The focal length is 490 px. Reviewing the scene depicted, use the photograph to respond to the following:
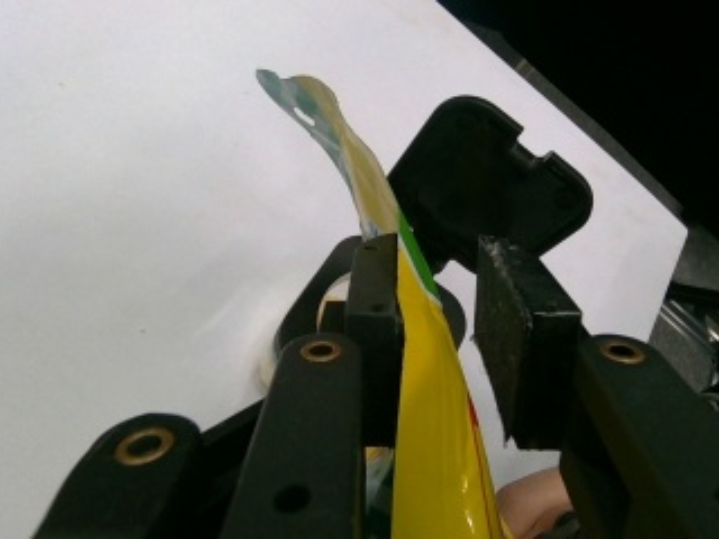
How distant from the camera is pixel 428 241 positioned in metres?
0.23

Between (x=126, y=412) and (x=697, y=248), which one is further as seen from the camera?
(x=697, y=248)

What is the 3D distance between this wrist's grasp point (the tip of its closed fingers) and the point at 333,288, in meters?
0.11

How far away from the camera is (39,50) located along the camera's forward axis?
0.30 m

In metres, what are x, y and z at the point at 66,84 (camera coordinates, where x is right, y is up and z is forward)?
(-0.171, 0.109, 0.296)

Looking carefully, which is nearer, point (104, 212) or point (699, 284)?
point (104, 212)

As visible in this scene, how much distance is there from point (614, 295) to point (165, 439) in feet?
1.28

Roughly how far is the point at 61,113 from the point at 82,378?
0.15m

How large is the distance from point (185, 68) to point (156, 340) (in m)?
0.18

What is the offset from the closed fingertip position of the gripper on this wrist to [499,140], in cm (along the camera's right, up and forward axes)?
(3.5, 5.0, 6.7)

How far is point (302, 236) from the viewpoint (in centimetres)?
31.0

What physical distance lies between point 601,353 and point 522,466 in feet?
0.87

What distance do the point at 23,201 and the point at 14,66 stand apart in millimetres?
87

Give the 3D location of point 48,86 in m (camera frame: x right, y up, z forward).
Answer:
(-0.179, 0.106, 0.292)

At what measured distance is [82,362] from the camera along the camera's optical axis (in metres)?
0.25

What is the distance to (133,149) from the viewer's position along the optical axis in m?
0.29

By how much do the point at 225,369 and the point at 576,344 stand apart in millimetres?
222

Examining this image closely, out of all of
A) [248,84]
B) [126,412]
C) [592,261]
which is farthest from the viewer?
[592,261]

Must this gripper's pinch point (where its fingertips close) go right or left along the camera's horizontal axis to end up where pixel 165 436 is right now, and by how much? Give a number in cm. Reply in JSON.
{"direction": "left", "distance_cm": 4.1}

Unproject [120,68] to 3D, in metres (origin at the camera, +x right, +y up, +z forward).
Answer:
(-0.148, 0.125, 0.311)

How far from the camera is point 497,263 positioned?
9.7cm

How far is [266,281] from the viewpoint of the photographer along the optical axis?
0.957ft

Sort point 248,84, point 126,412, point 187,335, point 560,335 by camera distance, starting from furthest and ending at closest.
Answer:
point 248,84 > point 187,335 > point 126,412 > point 560,335

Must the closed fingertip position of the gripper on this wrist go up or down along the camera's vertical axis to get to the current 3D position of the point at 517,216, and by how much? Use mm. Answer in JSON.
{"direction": "up", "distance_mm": 24}

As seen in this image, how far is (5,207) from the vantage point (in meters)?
0.26

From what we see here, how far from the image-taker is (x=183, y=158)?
303 millimetres
